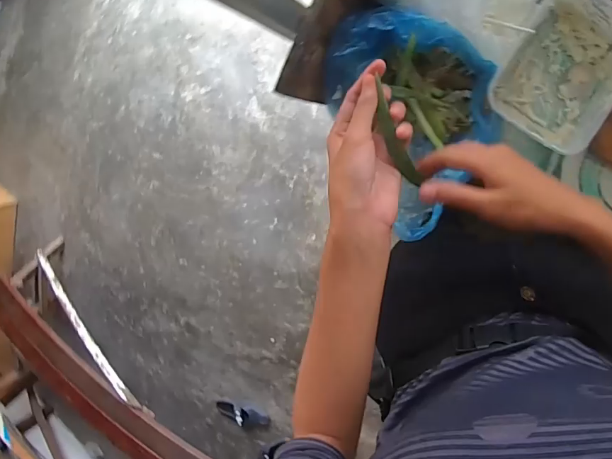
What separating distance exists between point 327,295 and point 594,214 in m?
0.212

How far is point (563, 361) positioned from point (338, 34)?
0.406 meters

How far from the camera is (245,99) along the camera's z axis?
1511 millimetres

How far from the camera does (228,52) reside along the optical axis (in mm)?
1536

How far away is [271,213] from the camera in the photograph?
1.574 meters

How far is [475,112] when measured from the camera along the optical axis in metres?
0.463

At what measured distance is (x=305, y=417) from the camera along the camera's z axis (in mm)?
365

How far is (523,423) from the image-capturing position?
0.206 meters

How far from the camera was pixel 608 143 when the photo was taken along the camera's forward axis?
462 millimetres

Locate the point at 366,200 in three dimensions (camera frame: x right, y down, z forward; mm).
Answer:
(44, -21, 318)

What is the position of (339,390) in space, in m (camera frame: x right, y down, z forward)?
(0.021, 0.135, 0.352)

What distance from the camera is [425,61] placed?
1.517 ft

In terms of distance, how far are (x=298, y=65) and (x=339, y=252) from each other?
22.0 cm

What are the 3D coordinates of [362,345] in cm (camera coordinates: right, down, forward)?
(4.3, 9.5, 34.9)

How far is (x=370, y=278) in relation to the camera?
33.2cm

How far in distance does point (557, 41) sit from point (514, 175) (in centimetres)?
32.4
